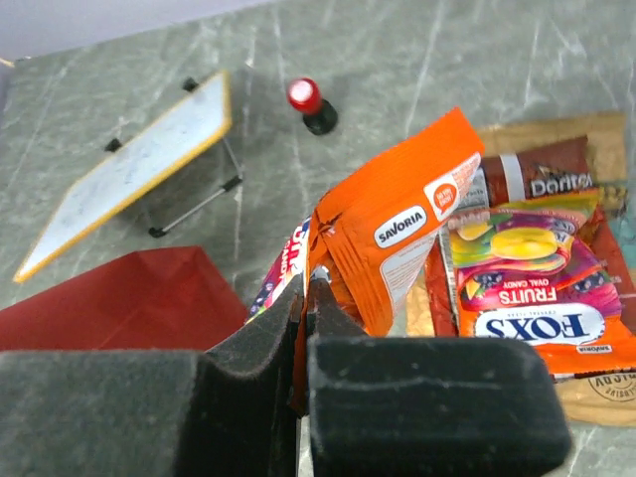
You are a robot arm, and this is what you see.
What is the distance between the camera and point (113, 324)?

Estimated at 33.7 centimetres.

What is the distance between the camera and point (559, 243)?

Estimated at 32.5 centimetres.

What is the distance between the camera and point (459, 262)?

Estimated at 37.0 centimetres.

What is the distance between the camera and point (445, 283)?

Estimated at 38.7 centimetres.

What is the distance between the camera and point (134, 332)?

Estimated at 34.4 centimetres.

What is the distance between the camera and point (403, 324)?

Estimated at 41.5 centimetres.

